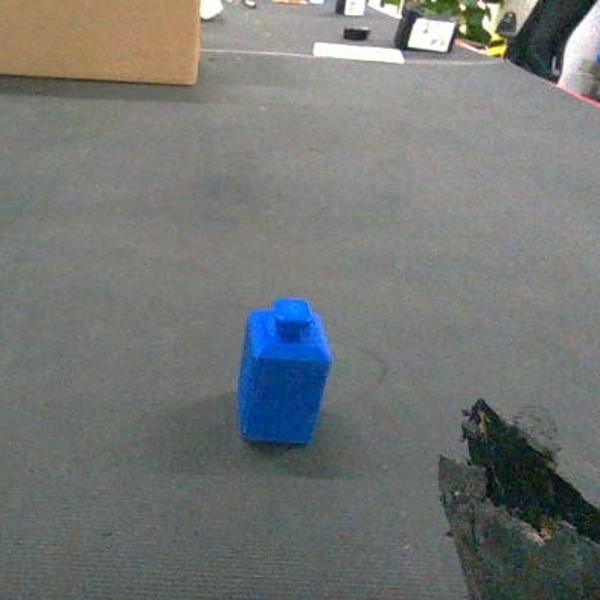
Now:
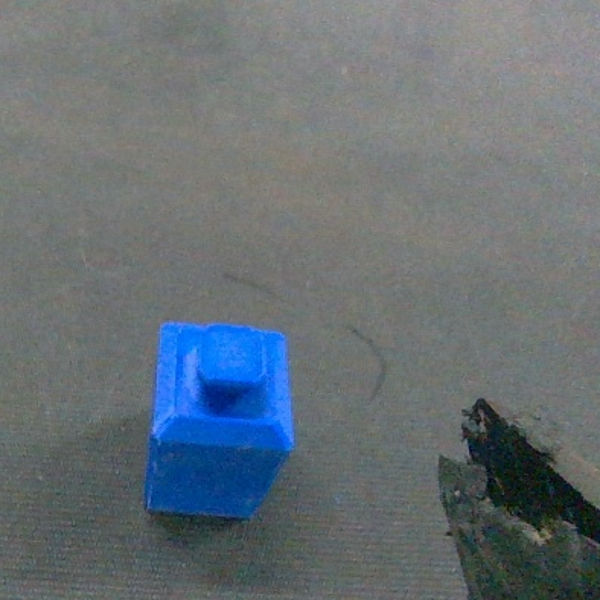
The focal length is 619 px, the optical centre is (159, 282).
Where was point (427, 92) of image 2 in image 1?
[397, 221]
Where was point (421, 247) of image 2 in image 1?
[402, 306]
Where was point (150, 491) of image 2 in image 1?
[246, 416]
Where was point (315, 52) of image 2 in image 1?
[316, 200]
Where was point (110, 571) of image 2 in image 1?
[225, 468]
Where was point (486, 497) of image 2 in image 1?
on the gripper
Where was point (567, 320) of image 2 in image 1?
[506, 344]
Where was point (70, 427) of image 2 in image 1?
[187, 399]
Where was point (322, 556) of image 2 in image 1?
[357, 460]
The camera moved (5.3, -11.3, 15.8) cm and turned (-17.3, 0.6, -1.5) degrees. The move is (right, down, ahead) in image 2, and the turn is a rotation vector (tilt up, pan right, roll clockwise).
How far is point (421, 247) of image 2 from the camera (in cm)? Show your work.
In image 1: (402, 306)
Lens distortion: small
Corrected for the turn = (402, 306) rotated by (17.3, -0.6, 1.5) degrees = (404, 122)
Shift in y = 122 - 247 = -125 px
Pixels from centre = 122 - 282 = -160 px
Depth = (focal length × move down - pixels from centre × move ahead) / shift = (619 × (-11.3) - (-160) × 15.8) / (-125) = (-6994.7 - (-2528)) / (-125) = -4466.7 / (-125) = 35.7 cm
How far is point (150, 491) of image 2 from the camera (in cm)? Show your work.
In image 1: (246, 416)
Lens distortion: small
Corrected for the turn = (246, 416) rotated by (17.3, -0.6, 1.5) degrees = (237, 229)
Shift in y = 229 - 491 = -262 px
Pixels from centre = 229 - 282 = -53 px
Depth = (focal length × move down - pixels from centre × move ahead) / shift = (619 × (-11.3) - (-53) × 15.8) / (-262) = (-6994.7 - (-837.4)) / (-262) = -6157.3 / (-262) = 23.5 cm
